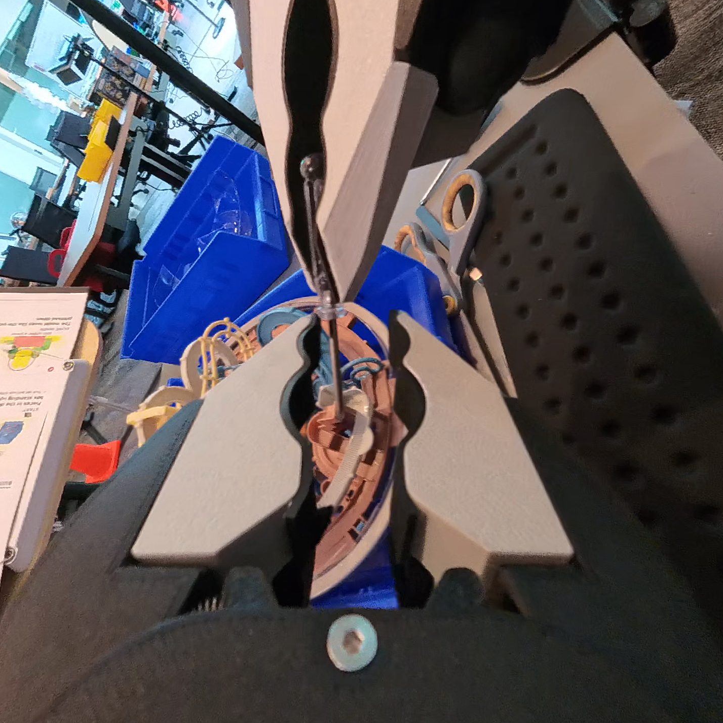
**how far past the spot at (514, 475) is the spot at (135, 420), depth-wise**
Approximately 16.7 centimeters

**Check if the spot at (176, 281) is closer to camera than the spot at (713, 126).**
Yes

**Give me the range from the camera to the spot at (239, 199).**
Approximately 62.6 centimeters

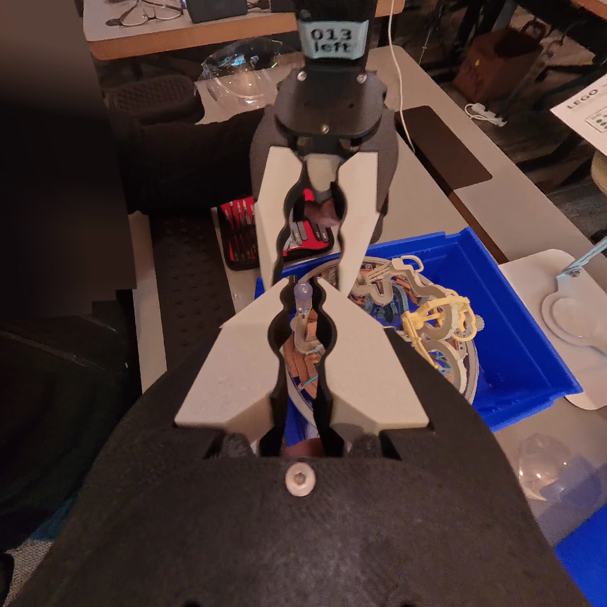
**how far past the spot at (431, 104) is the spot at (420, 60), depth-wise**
Approximately 142.9 centimeters

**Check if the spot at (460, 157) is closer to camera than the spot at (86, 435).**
No

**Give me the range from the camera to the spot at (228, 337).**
Approximately 9.0 centimeters

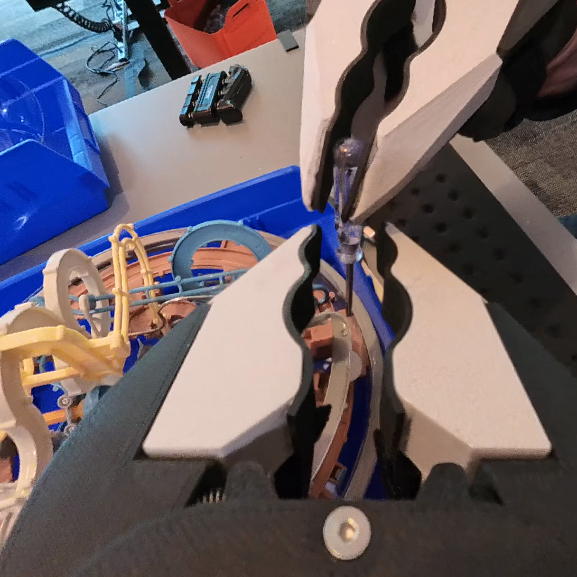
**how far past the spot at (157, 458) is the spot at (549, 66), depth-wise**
Approximately 10.0 centimeters

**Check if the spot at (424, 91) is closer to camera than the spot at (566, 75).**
Yes

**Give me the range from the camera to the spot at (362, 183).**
Approximately 10.6 centimeters

